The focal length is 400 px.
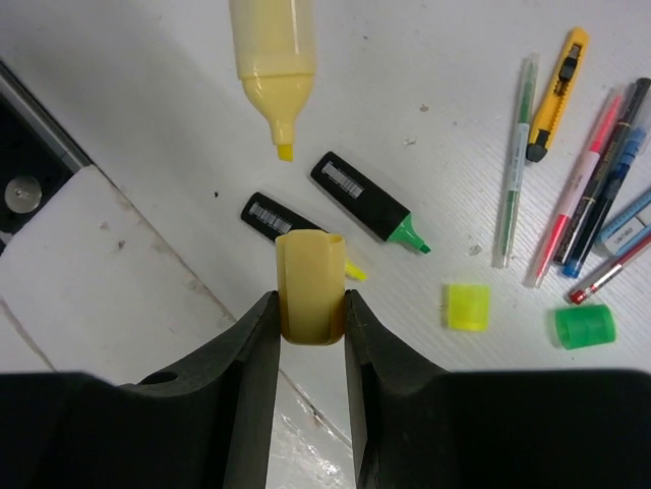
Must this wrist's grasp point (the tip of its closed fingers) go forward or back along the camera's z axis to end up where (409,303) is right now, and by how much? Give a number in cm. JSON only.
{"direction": "forward", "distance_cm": 13.6}

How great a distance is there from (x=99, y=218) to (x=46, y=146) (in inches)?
2.90

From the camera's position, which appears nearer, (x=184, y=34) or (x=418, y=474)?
(x=418, y=474)

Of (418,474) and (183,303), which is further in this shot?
(183,303)

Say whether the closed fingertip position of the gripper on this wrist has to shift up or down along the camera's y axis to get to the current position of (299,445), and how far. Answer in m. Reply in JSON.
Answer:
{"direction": "down", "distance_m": 0.122}

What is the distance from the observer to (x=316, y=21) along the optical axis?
0.996ft

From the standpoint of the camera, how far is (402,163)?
0.955 ft

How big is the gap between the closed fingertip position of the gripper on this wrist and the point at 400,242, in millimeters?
152

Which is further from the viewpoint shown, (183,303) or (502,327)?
(183,303)

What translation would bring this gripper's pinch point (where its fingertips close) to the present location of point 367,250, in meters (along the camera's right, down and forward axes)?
(0.034, -0.017, 0.141)

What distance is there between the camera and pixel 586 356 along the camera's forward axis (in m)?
0.272

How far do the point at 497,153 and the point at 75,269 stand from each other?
328 mm

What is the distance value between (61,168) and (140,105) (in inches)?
3.10

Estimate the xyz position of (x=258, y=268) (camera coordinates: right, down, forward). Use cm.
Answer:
(-5.0, 1.5, 29.6)

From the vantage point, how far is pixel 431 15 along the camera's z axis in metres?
0.296

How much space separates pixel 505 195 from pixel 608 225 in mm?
70

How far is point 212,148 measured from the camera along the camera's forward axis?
30.5cm

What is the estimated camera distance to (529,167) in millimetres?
283

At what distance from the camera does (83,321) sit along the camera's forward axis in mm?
305

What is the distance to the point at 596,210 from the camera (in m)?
0.268

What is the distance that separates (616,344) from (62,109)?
0.449m

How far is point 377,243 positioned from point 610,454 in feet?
0.856

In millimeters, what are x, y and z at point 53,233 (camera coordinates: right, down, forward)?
(-214, -11, 311)

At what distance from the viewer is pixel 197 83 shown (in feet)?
1.015

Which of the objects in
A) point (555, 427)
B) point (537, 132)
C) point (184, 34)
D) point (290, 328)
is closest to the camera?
point (555, 427)

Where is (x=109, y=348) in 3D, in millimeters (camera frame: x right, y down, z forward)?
(-165, 77, 301)

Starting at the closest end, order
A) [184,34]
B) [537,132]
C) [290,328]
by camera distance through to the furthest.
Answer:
[290,328], [537,132], [184,34]
